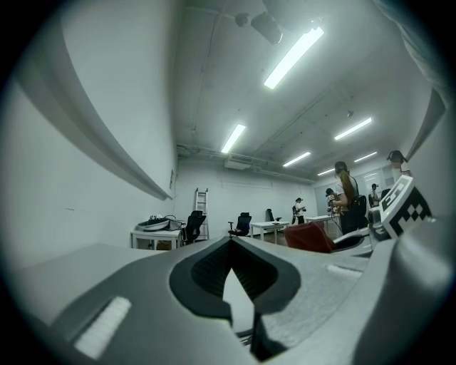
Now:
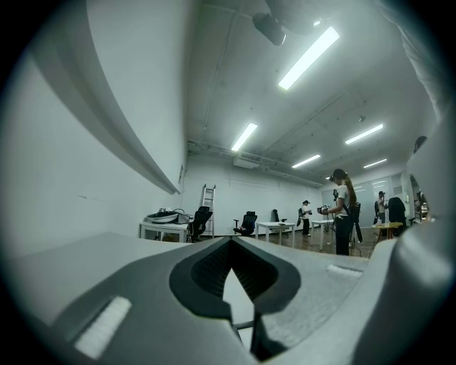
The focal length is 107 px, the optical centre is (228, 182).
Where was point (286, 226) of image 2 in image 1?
[281, 225]
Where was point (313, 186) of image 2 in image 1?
[306, 183]
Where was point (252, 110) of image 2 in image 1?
[240, 112]
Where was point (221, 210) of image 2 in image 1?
[214, 213]
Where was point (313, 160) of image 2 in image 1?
[304, 158]
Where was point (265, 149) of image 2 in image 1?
[255, 149]
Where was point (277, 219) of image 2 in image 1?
[272, 219]
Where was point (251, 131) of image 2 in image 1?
[240, 132]
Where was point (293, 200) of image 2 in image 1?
[287, 198]
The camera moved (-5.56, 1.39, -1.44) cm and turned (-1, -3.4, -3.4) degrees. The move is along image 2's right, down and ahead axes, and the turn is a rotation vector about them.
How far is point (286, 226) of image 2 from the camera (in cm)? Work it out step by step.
In image 1: (281, 225)
Lens distortion: too large to triangulate
Depth by eye ≈ 202.8 cm
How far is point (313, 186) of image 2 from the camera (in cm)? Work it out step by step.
In image 1: (306, 183)
Lens distortion: too large to triangulate
Depth by eye ≈ 570.9 cm
